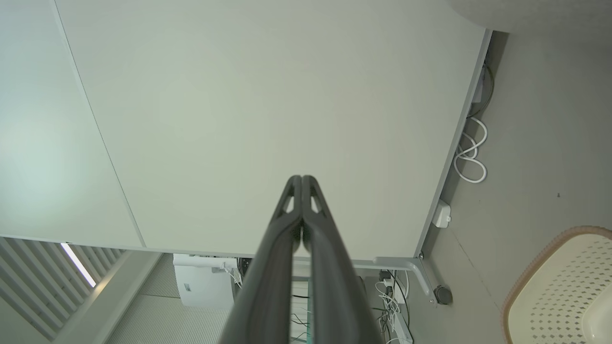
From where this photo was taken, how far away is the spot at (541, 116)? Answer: 50.5 cm
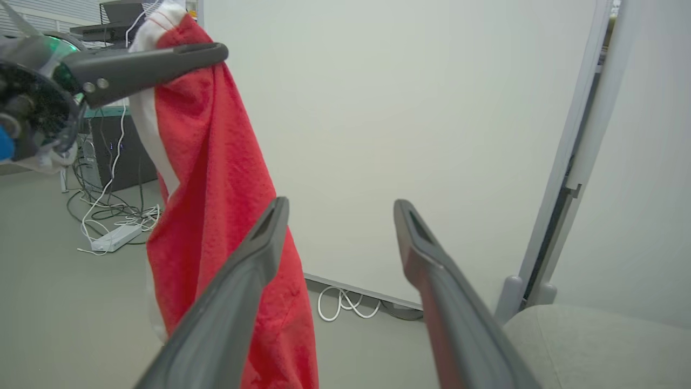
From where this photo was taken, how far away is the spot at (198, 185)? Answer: 16.7 cm
